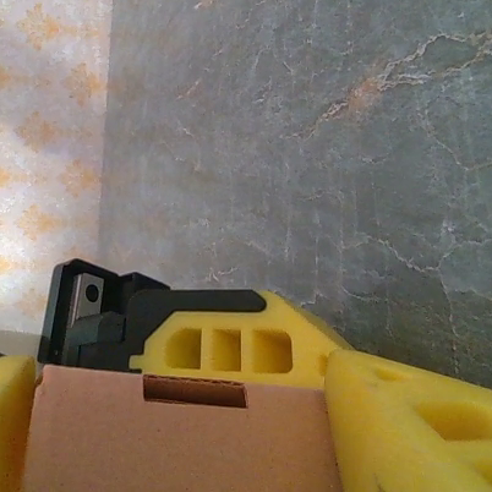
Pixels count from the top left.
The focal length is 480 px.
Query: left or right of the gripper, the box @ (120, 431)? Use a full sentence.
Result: To center on the box @ (120, 431), the arm must translate left.
